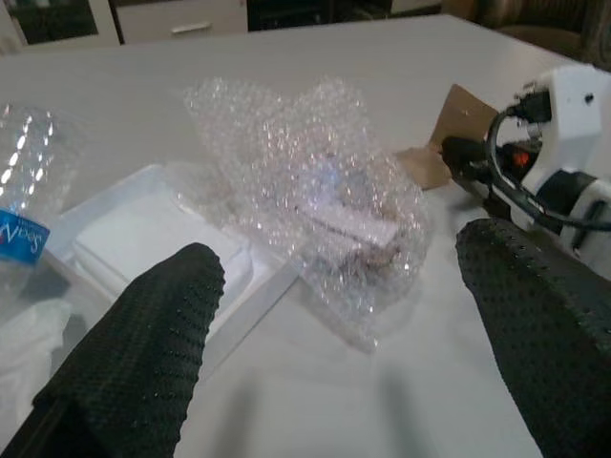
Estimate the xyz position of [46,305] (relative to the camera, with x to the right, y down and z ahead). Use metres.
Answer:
(-0.142, 0.042, 0.206)

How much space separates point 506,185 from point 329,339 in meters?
0.15

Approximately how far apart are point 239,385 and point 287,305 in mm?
56

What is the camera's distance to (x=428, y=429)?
0.19m

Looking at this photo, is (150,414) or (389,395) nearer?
(150,414)

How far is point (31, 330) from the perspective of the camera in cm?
19.3

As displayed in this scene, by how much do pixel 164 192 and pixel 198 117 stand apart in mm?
58

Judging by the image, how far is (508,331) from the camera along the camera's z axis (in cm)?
7.6

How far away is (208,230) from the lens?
0.24 meters

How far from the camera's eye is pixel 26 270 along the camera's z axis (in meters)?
0.22

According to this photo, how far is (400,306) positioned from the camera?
0.24 meters

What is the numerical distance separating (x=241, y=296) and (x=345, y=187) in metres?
0.11

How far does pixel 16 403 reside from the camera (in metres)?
0.18

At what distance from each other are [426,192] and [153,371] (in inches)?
11.77

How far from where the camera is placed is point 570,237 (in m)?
0.25

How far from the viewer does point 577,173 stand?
0.25 metres

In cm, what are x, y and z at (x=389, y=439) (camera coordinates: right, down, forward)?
(3.9, 10.3, 18.8)

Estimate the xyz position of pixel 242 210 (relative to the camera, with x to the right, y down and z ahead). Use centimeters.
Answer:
(-4.2, -1.1, 24.3)

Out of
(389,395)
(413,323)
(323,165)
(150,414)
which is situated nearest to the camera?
(150,414)

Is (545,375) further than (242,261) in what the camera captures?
No

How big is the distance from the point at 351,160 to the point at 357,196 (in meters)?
0.03

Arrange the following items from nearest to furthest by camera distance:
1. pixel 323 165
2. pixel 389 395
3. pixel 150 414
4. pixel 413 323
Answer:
1. pixel 150 414
2. pixel 389 395
3. pixel 413 323
4. pixel 323 165

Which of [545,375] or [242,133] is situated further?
[242,133]
